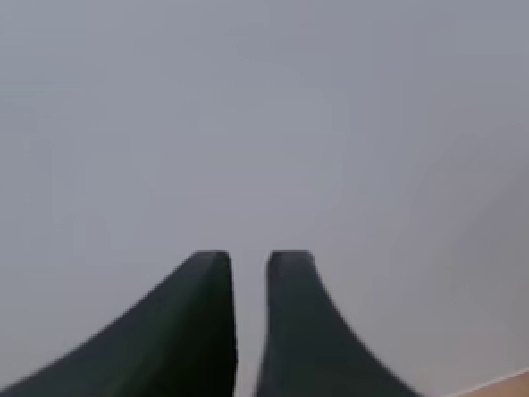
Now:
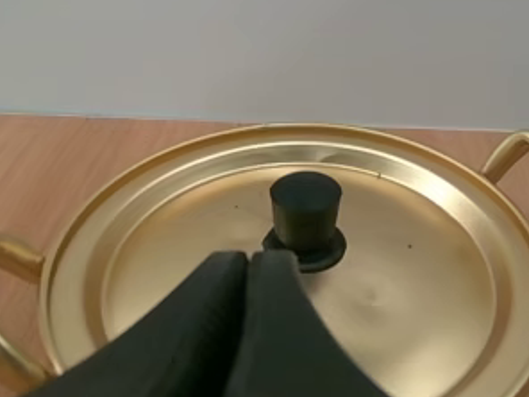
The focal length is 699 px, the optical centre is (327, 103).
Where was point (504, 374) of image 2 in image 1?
out of view
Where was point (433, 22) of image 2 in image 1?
[413, 344]
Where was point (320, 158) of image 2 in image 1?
out of view
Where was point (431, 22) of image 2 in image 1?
[412, 344]
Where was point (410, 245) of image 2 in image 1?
out of view
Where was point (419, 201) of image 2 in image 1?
out of view
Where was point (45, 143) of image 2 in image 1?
out of view
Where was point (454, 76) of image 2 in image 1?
[443, 366]
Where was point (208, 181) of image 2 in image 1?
out of view
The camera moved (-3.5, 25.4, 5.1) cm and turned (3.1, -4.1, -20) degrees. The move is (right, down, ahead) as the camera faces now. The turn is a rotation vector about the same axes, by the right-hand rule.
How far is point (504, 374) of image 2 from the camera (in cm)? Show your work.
In image 1: out of view, so can't triangulate
Depth ~ 19.1 cm
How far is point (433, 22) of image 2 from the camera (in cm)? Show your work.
In image 1: (413, 344)
Lens distortion: small
Without the rotation = (413, 344) rotated by (-3.1, 4.1, 20) degrees = (368, 413)
Shift in y = 413 - 22 = 391 px
Pixels from centre = 413 - 103 = 310 px
Depth = (focal length * move down - pixels from centre * move ahead) / shift = (699 * 25.4 - 310 * 5.1) / 391 = (17754.6 - 1581) / 391 = 16173.6 / 391 = 41.4 cm
